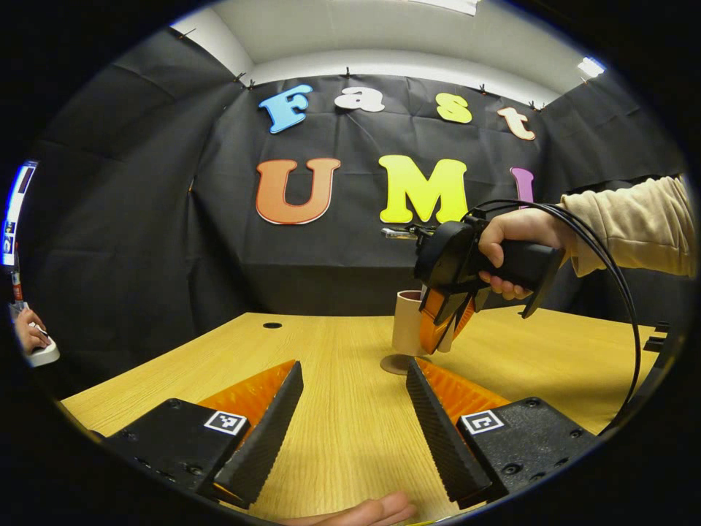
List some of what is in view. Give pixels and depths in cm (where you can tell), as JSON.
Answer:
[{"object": "cable", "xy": [624, 291]}, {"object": "coaster", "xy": [395, 363], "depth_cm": 34.0}, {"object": "desktop", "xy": [339, 409], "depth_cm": 21.2}, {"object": "cup", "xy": [407, 322]}]

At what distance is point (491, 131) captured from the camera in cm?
78.2

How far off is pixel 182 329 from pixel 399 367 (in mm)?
619

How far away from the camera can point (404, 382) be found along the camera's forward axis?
275 mm

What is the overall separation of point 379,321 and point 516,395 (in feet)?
1.55

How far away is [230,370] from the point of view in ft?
0.93

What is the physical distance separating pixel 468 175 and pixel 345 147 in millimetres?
484

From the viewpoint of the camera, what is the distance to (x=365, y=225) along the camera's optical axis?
28.75 inches

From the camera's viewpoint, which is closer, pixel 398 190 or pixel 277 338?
pixel 277 338

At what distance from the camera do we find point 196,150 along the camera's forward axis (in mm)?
580

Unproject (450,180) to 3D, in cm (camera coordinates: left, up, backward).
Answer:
(-36.6, 35.1, -74.8)

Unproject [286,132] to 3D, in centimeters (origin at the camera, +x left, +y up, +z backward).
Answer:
(25.3, 57.4, -74.0)

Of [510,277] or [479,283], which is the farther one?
[479,283]

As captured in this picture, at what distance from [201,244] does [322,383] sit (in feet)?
2.00

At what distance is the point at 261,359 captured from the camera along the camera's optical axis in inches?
13.60

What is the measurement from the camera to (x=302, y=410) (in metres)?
0.20

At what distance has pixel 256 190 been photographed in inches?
27.67

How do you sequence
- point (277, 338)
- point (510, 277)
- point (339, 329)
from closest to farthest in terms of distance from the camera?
1. point (510, 277)
2. point (277, 338)
3. point (339, 329)
